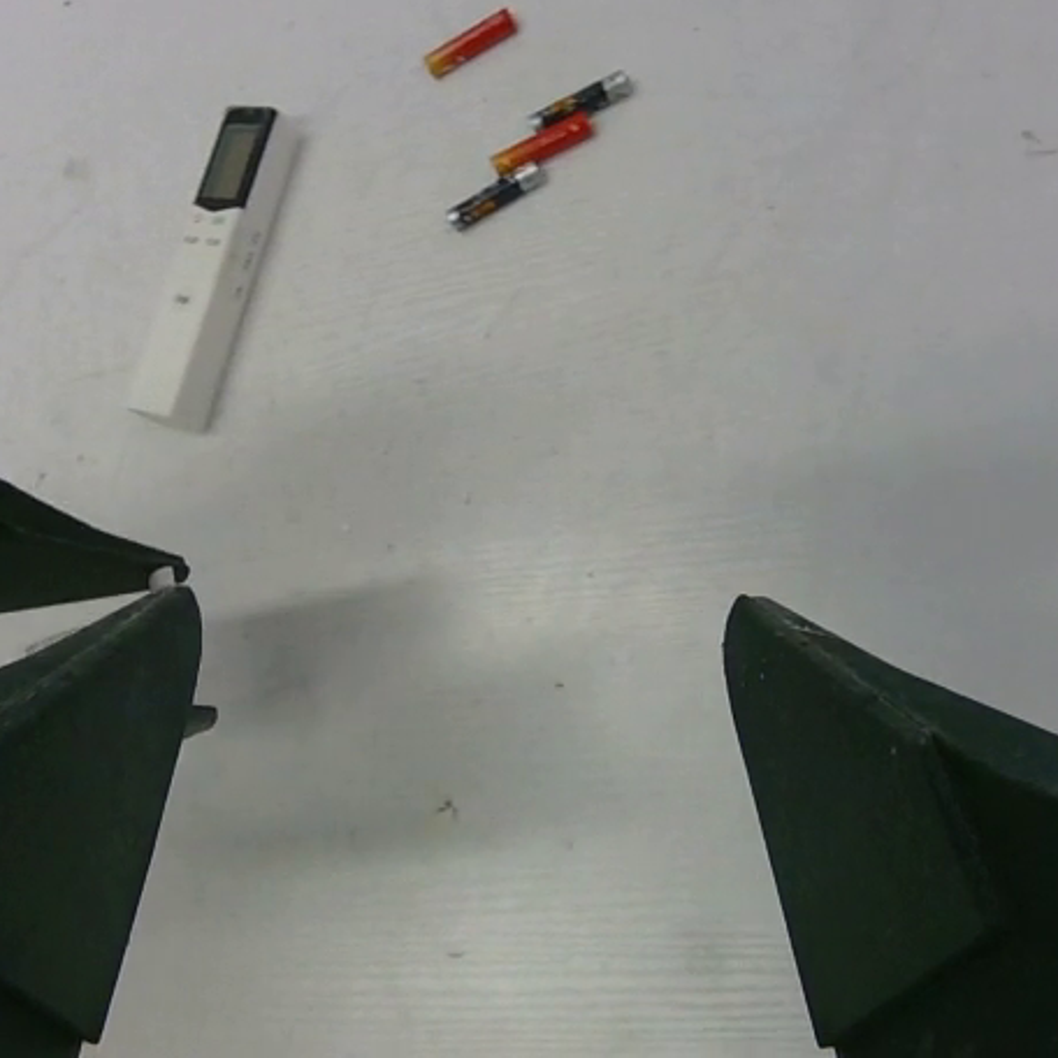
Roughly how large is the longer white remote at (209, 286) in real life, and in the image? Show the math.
True span ≈ 14.8 cm
Endpoints: (165, 420), (268, 110)
Span in the image = √((268 − 165)² + (420 − 110)²) = 327 px
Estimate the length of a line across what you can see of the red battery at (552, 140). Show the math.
True span ≈ 4.3 cm
Endpoints: (495, 169), (591, 121)
Span in the image = √((591 − 495)² + (169 − 121)²) = 107 px
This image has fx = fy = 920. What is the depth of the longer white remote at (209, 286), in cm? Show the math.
Depth = focal length × true span ÷ span in the image = 920 × 14.8 ÷ 327 = 41.6 cm
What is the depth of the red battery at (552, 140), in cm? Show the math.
Depth = focal length × true span ÷ span in the image = 920 × 4.3 ÷ 107 = 37.0 cm
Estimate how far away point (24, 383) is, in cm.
46.0
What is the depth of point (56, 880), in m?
0.098
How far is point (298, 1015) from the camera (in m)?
0.335
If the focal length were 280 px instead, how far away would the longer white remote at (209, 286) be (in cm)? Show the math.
Depth = focal length × true span ÷ span in the image = 280 × 14.8 ÷ 327 = 12.7 cm
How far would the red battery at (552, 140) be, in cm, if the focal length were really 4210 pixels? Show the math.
Depth = focal length × true span ÷ span in the image = 4210 × 4.3 ÷ 107 = 169.2 cm
